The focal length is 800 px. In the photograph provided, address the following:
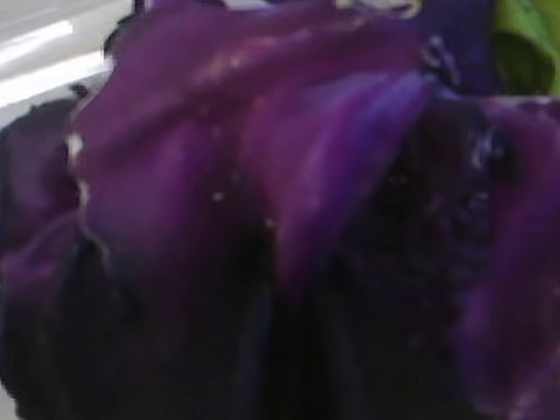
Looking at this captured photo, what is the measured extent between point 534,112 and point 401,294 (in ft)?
0.107

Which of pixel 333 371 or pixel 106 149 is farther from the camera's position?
pixel 106 149

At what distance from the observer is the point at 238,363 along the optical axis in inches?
3.42

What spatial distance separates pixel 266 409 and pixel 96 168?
40mm

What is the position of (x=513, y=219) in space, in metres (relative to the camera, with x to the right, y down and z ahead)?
(0.033, 0.001, 0.115)

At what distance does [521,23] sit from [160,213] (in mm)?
72

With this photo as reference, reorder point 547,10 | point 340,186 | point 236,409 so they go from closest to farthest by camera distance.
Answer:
point 236,409, point 340,186, point 547,10

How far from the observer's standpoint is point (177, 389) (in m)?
0.082

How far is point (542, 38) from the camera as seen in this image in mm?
139

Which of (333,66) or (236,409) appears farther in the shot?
(333,66)

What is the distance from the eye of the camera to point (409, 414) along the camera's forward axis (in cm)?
7.7

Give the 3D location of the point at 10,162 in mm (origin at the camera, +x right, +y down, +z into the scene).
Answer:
(-41, -7, 125)

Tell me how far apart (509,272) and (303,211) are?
36 millimetres

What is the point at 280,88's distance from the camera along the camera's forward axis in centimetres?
10.2

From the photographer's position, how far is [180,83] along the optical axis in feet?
0.340

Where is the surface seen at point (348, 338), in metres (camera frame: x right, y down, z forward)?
(0.008, 0.014, 0.092)

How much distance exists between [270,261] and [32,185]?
0.138 ft

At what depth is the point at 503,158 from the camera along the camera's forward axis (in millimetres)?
113

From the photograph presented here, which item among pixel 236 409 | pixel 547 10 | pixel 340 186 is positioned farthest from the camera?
pixel 547 10

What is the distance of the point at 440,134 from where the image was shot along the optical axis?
0.350 ft

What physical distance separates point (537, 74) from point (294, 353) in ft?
0.217

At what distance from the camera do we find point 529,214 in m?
0.115
